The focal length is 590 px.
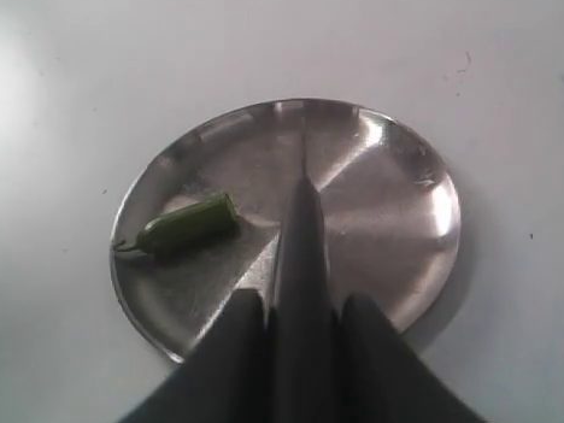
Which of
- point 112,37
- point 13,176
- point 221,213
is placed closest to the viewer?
point 221,213

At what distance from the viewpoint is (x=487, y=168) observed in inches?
17.71

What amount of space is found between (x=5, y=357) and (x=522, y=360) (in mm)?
339

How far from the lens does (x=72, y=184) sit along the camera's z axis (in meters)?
0.526

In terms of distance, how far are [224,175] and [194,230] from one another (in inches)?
2.54

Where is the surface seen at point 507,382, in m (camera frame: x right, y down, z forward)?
(0.130, 0.098, 0.345)

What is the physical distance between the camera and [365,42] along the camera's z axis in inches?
22.87

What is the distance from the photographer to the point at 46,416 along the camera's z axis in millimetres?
390

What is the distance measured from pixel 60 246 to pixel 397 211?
0.869 ft

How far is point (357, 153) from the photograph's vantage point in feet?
1.542

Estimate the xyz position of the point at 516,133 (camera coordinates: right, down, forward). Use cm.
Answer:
(18.7, -6.2, 46.7)

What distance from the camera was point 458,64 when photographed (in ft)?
1.753

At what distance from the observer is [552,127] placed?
464mm

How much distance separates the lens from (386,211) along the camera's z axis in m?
0.433

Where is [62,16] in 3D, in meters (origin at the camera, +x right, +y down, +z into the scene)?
(-0.267, -0.238, 0.724)

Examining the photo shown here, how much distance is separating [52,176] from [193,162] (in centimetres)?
13.9

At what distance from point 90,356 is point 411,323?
8.42 inches

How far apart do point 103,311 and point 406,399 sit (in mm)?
388

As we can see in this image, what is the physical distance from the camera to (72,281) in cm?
45.6

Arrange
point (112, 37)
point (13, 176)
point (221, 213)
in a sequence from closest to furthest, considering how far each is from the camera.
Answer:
point (221, 213) → point (13, 176) → point (112, 37)

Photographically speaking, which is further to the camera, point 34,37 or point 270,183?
point 34,37

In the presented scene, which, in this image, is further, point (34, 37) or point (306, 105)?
point (34, 37)

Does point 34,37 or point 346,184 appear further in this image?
point 34,37
